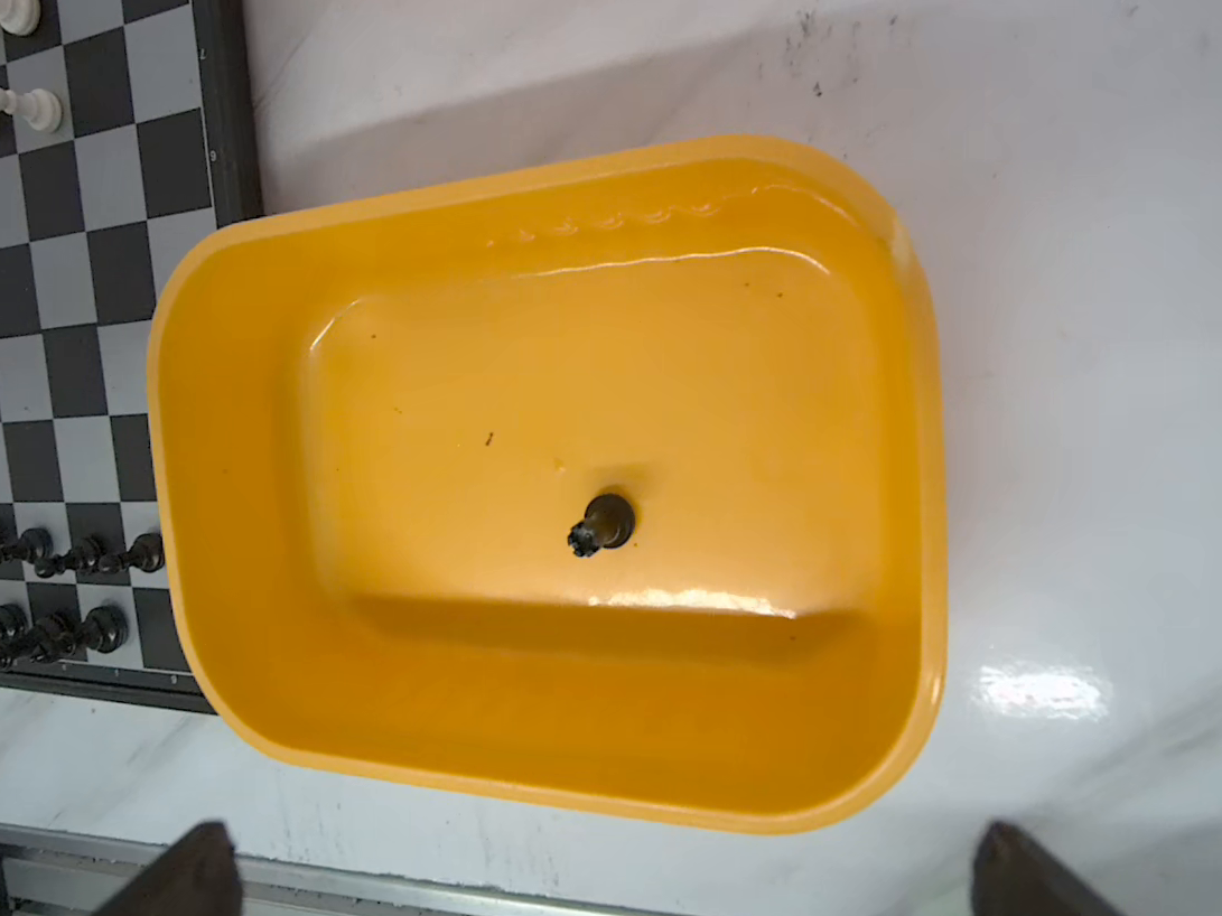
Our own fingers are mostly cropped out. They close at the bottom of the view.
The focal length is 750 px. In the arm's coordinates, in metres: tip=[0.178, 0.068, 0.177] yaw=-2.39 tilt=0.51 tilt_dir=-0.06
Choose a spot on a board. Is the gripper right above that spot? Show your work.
Board: pixel (17, 326)
Spot straight below the gripper: (768, 549)
Gap right in the image ≈ -0.331 m
Gap up in the image ≈ 0.072 m
Image right, in the arm's axes = (cos(yaw), sin(yaw)) = (cos(-2.39), sin(-2.39)) = (-0.731, -0.683)
Image up, in the arm's axes = (-sin(yaw), cos(yaw)) = (0.683, -0.731)
Move = gap right × image right + gap up × image up = -0.331 × (-0.731, -0.683) + 0.072 × (0.683, -0.731) = (0.291, 0.173) m
Goal = tip + move = (0.178, 0.068) + (0.291, 0.173) = (0.469, 0.241) m
Distance to move = √(0.291² + 0.173²) = 0.339 m
Lined up (within 0.02 m)? 0.339 ≥ 0.02, so no
